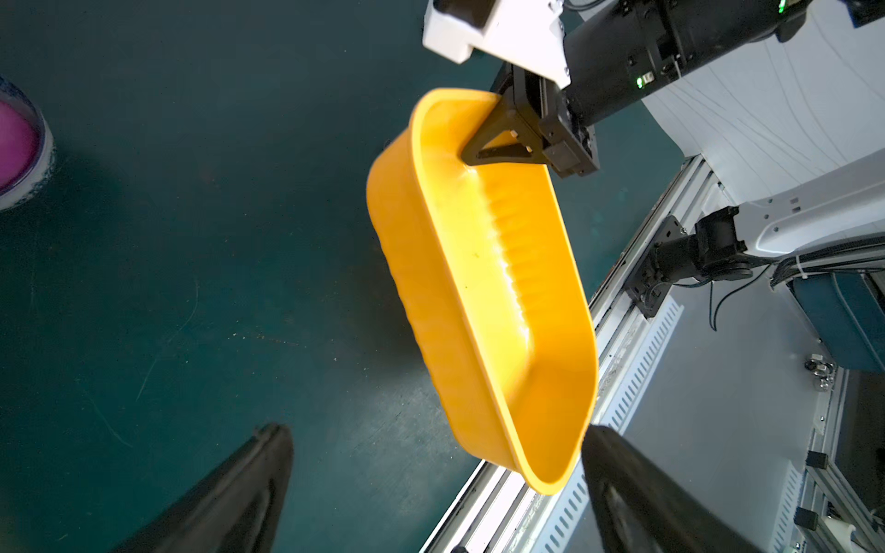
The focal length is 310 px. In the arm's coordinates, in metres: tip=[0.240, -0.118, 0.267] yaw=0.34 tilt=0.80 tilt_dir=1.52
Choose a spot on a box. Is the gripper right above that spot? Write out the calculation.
Box: pixel (479, 288)
Spot straight below the gripper: (350, 380)
Gap right in the image ≈ 0.097 m
Gap up in the image ≈ 0.078 m
Image right, in the arm's axes = (cos(yaw), sin(yaw)) = (cos(0.34), sin(0.34)) = (0.943, 0.333)
Image up, in the arm's axes = (-sin(yaw), cos(yaw)) = (-0.333, 0.943)
Move = gap right × image right + gap up × image up = 0.097 × (0.943, 0.333) + 0.078 × (-0.333, 0.943) = (0.065, 0.106) m
Goal = tip + move = (0.240, -0.118) + (0.065, 0.106) = (0.305, -0.012) m
Distance to move = √(0.065² + 0.106²) = 0.124 m
Lined up (within 0.02 m)? 0.124 ≥ 0.02, so no
